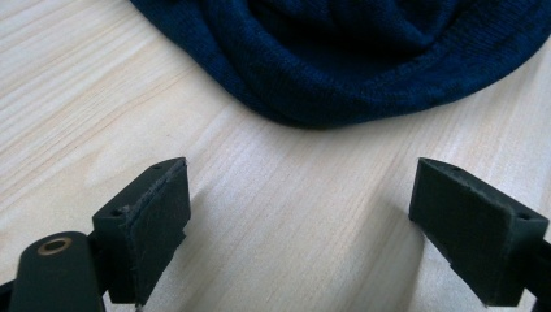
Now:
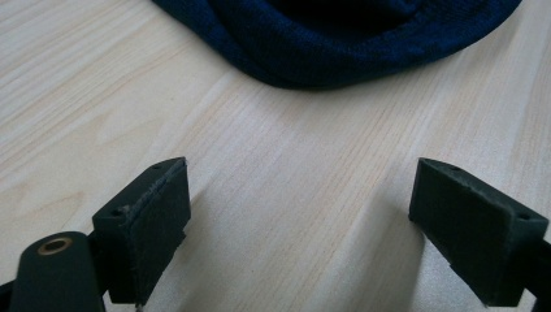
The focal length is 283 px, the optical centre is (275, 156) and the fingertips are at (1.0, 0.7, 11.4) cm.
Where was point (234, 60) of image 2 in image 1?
[236, 94]
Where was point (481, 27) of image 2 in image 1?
[507, 65]
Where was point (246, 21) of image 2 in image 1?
[248, 54]
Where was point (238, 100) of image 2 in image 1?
[239, 138]
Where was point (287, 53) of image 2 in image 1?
[294, 92]
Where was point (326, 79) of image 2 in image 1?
[336, 120]
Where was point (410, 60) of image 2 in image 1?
[429, 103]
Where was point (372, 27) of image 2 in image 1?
[385, 59]
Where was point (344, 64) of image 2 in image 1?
[357, 108]
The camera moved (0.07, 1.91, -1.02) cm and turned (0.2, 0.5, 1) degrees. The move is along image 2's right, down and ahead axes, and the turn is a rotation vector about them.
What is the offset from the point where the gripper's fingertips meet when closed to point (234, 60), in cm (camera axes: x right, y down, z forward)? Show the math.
Same point in image 1: (236, 94)
Lens distortion: small
With the camera's turn undone = (236, 94) rotated by (-0.2, -0.5, -1) degrees = (232, 96)
Parallax in y = 96 - 60 = 36 px
Pixels from centre = 96 - 156 = -60 px
Depth = (focal length * move down - pixels from centre * move ahead) / parallax = (283 * 1.91 - (-60) * (-1.02)) / 36 = (540.53 - 61.2) / 36 = 479.33 / 36 = 13.3 cm
Right of the camera = (x - centre x) * depth / focal length = (234 - 275) * 13.3 / 283 = -1.9 cm
Down from the camera = (y - centre y) * depth / focal length = (60 - 156) * 13.3 / 283 = -4.5 cm
Offset = (right, down, depth) - fingertips = (-1.9, -4.5, 13.3) - (1.0, 0.7, 11.4) = (-2.9, -5.2, 1.9) cm
Between the fingers? no
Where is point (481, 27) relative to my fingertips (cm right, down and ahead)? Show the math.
Same point in image 1: (507, 65)
Lens distortion: small
With the camera's turn undone = (507, 65) rotated by (-0.2, -0.5, -1) degrees = (501, 63)
Parallax in y = 63 - 27 = 36 px
Pixels from centre = 63 - 156 = -93 px
Depth = (focal length * move down - pixels from centre * move ahead) / parallax = (283 * 1.91 - (-93) * (-1.02)) / 36 = (540.53 - 94.86) / 36 = 445.67 / 36 = 12.4 cm
Right of the camera = (x - centre x) * depth / focal length = (481 - 275) * 12.4 / 283 = 9.0 cm
Down from the camera = (y - centre y) * depth / focal length = (27 - 156) * 12.4 / 283 = -5.7 cm
Offset = (right, down, depth) - fingertips = (9.0, -5.7, 12.4) - (1.0, 0.7, 11.4) = (8.0, -6.4, 1.0) cm
Between the fingers? no
